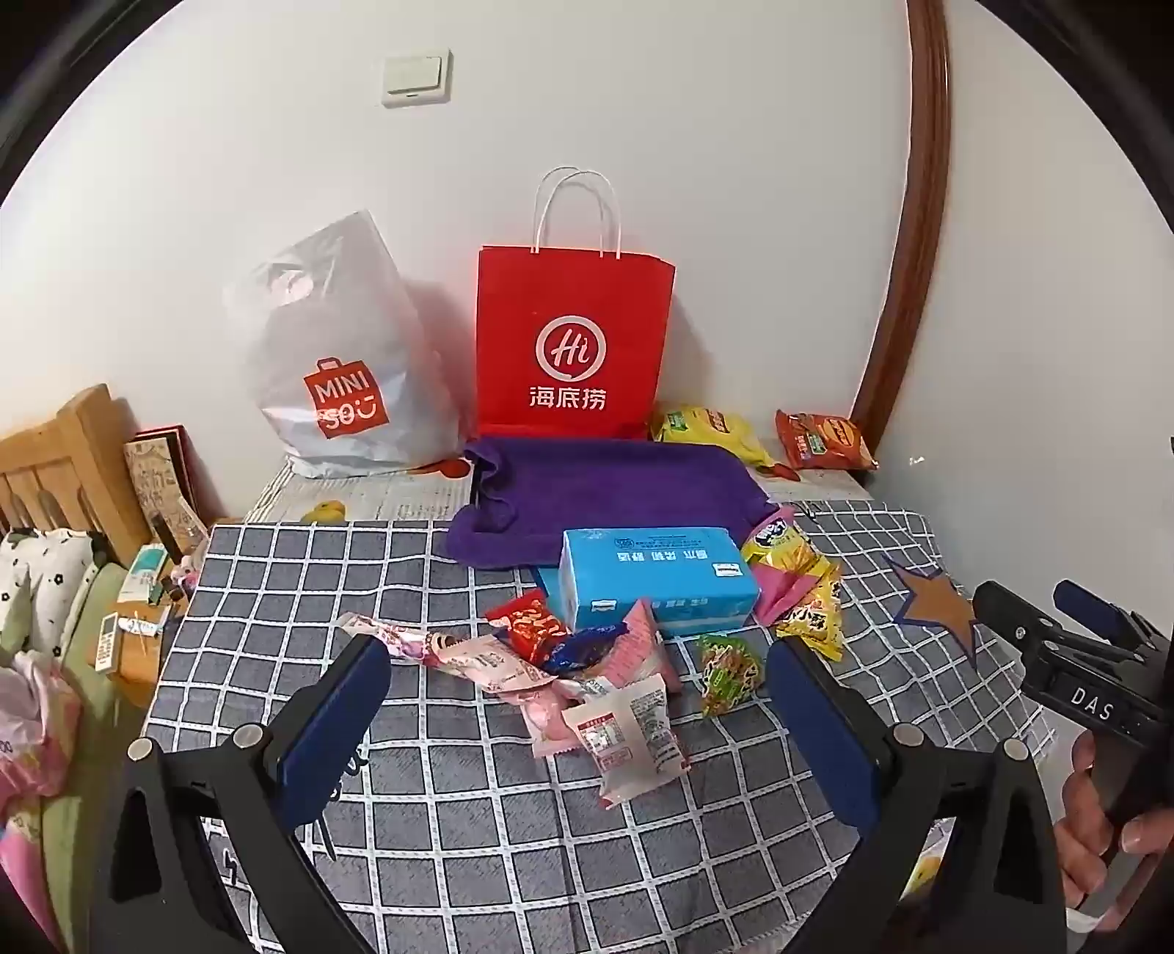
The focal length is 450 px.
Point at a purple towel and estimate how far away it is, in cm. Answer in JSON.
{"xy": [536, 488], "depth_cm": 52.8}
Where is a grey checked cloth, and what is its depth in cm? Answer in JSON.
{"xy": [467, 846], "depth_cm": 21.1}
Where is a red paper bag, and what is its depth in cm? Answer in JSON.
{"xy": [572, 326], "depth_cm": 49.9}
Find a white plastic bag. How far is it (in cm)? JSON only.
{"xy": [340, 359], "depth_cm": 42.7}
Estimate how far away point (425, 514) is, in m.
0.479
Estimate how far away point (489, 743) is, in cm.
26.8
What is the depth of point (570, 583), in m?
0.356
